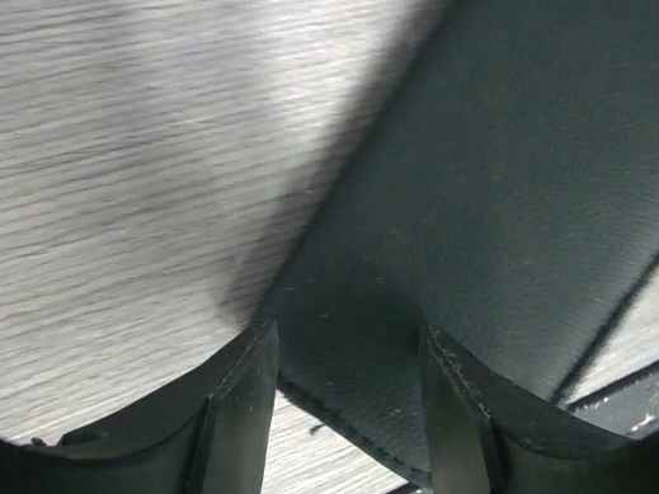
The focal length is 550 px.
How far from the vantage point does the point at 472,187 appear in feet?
0.49

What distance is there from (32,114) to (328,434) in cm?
15.3

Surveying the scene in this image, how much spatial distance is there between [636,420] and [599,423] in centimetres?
3.6

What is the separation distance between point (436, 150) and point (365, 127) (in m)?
0.03

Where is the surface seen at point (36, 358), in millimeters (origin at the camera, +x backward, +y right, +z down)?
(-159, -84, 32)

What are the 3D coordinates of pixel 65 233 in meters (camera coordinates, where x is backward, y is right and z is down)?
(-0.148, -0.070, -0.004)

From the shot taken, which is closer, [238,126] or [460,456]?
[460,456]

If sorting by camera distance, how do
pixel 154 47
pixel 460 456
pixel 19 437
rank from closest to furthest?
pixel 460 456, pixel 154 47, pixel 19 437

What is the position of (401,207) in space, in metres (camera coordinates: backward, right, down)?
(-0.153, 0.020, -0.011)

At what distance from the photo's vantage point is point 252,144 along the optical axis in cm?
15.8

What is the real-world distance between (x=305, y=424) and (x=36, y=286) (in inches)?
4.32

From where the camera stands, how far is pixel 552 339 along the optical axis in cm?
15.0

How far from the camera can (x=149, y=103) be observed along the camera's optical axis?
0.14 metres

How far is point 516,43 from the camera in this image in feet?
0.48

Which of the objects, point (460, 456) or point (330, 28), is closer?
point (460, 456)

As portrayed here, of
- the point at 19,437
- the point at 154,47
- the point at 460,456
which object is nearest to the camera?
the point at 460,456

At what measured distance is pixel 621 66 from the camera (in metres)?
0.14

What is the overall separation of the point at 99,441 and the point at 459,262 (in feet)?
0.35

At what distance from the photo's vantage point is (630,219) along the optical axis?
0.14 metres

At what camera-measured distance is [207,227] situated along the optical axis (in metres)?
0.16

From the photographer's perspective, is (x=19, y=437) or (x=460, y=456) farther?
(x=19, y=437)

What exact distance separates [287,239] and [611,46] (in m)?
0.11

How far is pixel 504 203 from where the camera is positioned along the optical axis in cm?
14.9
